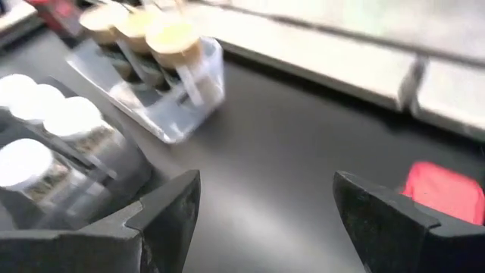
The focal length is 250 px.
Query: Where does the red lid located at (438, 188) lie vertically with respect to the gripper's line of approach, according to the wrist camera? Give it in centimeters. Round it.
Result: 5 centimetres down.
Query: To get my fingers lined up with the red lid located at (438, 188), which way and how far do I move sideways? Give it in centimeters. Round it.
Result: 14 centimetres to the right.
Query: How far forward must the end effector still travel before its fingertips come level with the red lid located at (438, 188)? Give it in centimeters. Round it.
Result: About 7 centimetres.
